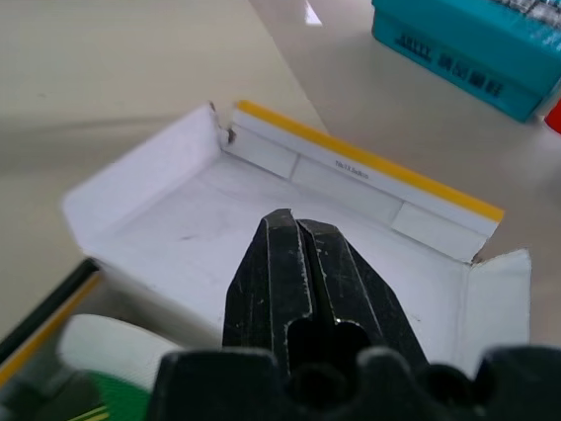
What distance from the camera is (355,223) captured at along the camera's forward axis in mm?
238

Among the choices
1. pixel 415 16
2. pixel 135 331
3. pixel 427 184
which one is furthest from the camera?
pixel 415 16

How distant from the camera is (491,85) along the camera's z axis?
40.9 centimetres

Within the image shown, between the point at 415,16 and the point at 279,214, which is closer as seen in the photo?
the point at 279,214

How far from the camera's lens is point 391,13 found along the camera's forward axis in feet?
1.456

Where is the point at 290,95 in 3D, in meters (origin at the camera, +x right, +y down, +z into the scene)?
(0.010, -0.116, 0.394)

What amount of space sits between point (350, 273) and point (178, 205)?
164 mm

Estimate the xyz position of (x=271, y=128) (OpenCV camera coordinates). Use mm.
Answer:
(-6, -51, 243)

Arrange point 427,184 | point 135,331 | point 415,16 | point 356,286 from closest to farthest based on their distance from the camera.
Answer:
point 356,286 < point 135,331 < point 427,184 < point 415,16

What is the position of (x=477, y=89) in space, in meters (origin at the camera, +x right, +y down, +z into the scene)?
(0.212, -0.130, 0.423)

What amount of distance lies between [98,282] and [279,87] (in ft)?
0.936

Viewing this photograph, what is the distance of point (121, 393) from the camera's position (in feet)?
0.483

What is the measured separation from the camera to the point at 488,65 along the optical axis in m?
0.398

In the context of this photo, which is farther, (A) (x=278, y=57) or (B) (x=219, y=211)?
(A) (x=278, y=57)

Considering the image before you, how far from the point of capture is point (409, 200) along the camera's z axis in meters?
0.227

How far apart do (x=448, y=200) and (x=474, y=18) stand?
0.881 feet

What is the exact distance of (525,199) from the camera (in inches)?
13.27

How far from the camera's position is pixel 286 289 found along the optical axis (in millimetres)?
65

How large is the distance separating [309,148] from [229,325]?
18.0cm

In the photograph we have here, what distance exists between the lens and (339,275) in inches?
2.75

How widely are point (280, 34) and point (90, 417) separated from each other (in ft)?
1.465

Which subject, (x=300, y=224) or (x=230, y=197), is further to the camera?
(x=230, y=197)

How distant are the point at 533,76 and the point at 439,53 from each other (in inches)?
3.93
